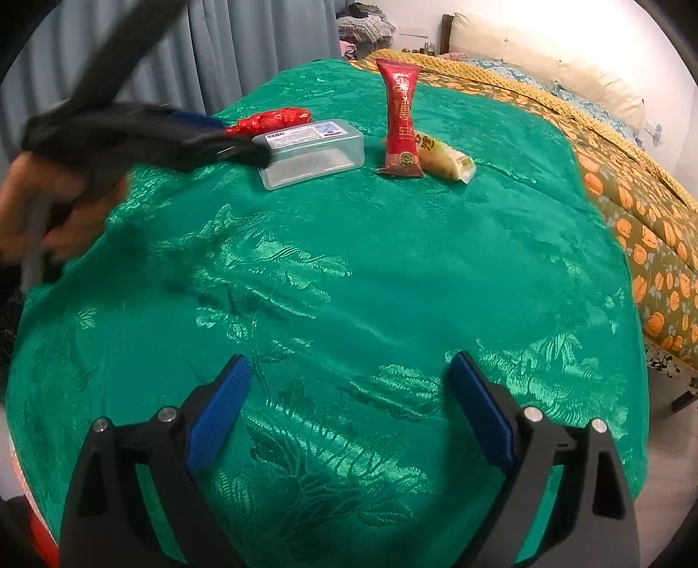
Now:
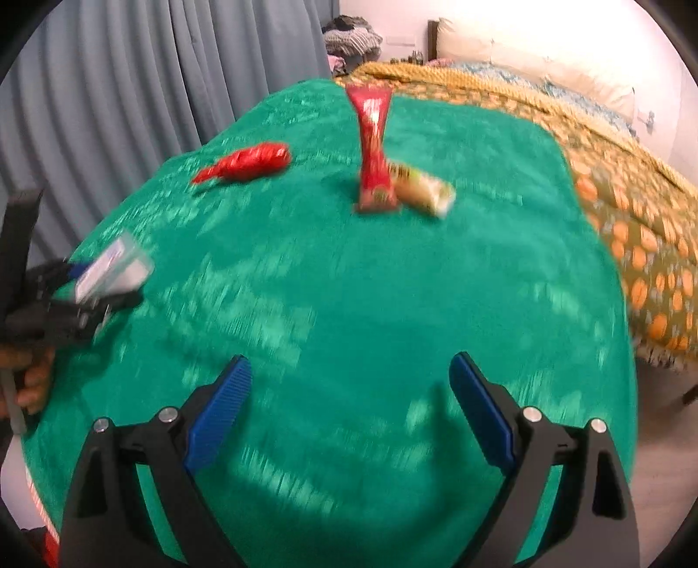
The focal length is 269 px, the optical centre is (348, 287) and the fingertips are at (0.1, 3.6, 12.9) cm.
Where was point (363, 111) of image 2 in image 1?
[393, 81]
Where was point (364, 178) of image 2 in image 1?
[391, 142]
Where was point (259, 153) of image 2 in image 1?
[281, 116]
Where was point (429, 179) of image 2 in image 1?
[452, 151]
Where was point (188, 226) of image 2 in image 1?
[204, 179]
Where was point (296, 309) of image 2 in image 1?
[323, 258]
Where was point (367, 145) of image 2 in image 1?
[396, 112]
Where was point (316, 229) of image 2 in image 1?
[339, 188]
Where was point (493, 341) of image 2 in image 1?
[511, 305]
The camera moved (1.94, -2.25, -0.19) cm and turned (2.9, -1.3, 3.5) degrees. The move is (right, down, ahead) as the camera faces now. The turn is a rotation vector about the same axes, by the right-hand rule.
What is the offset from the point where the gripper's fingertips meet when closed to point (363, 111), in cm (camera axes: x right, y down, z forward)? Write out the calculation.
Match in image 1: (393, 81)
Lens distortion: too large to triangulate
Depth ~ 19.3 cm
Right of the camera ~ 1.3 cm
Down from the camera ~ -15.0 cm
From the fingertips = (right, down, depth) - fingertips = (1.3, -15.0, 19.3) - (0.1, 3.6, 12.9) = (1.2, -18.6, 6.4) cm
Between the fingers? no
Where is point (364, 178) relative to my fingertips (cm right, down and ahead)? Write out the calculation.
Match in image 1: (391, 142)
Lens distortion: too large to triangulate
Depth ~ 21.0 cm
Right of the camera ~ 1.3 cm
Down from the camera ~ -9.0 cm
From the fingertips = (right, down, depth) - fingertips = (1.3, -9.0, 21.0) - (0.1, 3.6, 12.9) = (1.2, -12.6, 8.1) cm
Between the fingers? no
